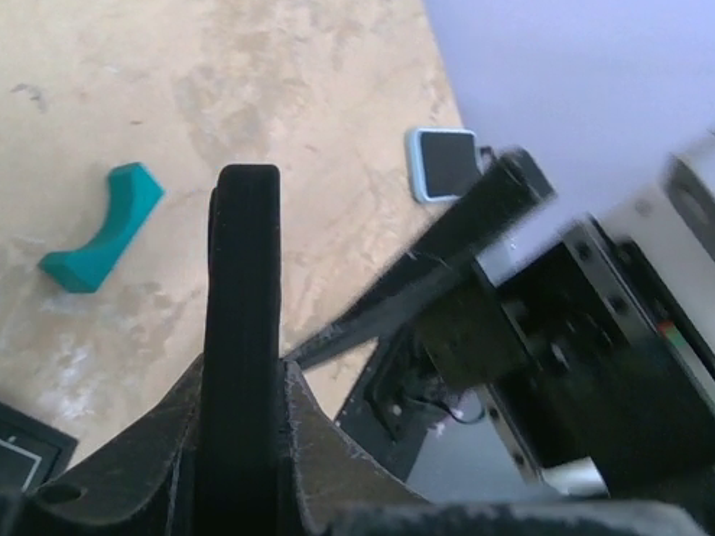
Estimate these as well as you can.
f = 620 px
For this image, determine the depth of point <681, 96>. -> 680 mm
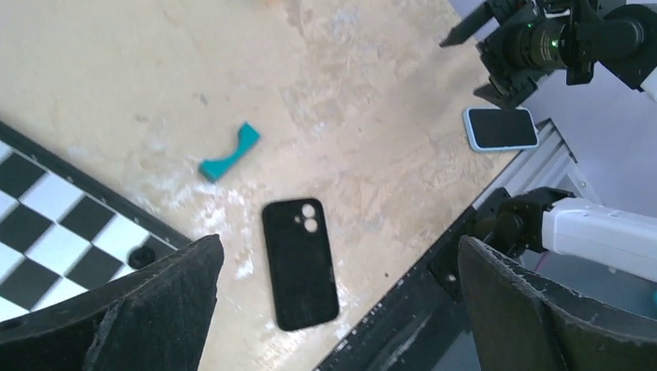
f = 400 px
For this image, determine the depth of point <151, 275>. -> 107 mm
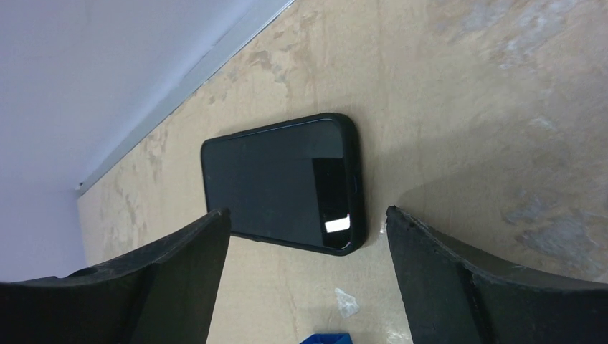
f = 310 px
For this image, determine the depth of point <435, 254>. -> 92 mm
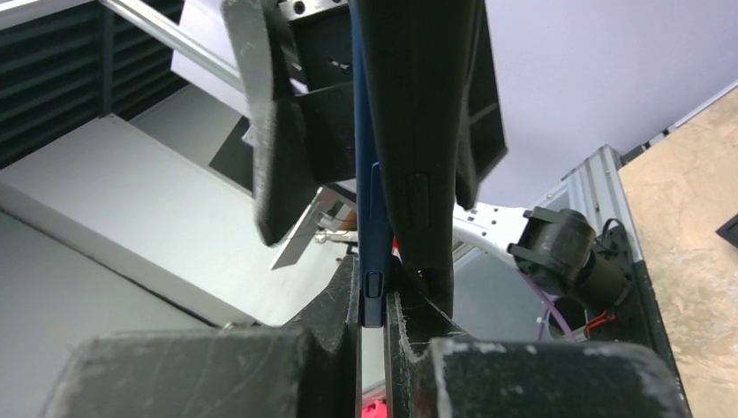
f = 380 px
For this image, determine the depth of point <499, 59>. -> 610 mm
